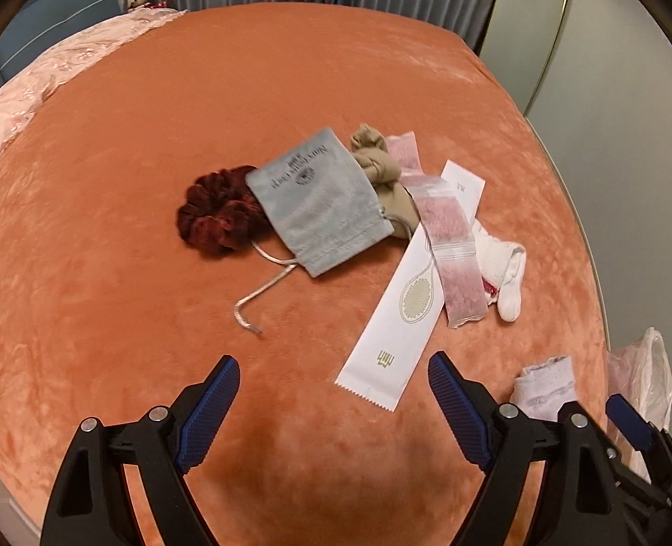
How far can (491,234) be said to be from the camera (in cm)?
23.6

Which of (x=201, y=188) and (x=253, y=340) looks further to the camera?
(x=201, y=188)

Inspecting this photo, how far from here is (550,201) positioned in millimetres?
282

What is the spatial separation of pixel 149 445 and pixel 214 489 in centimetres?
10.8

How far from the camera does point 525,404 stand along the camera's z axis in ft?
0.430

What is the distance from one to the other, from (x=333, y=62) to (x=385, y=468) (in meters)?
0.557

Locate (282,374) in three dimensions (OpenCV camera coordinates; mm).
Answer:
(-33, 63, 162)

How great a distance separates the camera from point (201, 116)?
0.922 feet

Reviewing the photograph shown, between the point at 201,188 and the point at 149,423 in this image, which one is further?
the point at 201,188

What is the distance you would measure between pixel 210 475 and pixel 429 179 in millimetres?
278

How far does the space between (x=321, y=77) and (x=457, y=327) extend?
0.396m

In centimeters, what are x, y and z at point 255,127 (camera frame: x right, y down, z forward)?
(-9.0, -16.4, 27.2)

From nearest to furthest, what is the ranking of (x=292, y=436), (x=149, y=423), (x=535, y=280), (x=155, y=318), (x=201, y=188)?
(x=149, y=423)
(x=292, y=436)
(x=155, y=318)
(x=201, y=188)
(x=535, y=280)

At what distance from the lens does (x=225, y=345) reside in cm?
16.5

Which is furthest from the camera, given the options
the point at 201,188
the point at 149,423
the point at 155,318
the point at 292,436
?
the point at 201,188

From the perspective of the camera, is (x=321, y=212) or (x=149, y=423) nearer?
(x=149, y=423)

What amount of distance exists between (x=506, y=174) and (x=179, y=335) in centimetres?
38.5

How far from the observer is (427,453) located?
14.5 centimetres

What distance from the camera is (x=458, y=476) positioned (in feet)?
0.448

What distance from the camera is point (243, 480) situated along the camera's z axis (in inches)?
4.94

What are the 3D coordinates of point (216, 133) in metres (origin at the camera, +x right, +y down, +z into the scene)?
(-0.135, -0.160, 0.265)

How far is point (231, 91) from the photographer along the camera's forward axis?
12.43 inches

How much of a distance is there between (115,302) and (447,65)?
0.746 meters
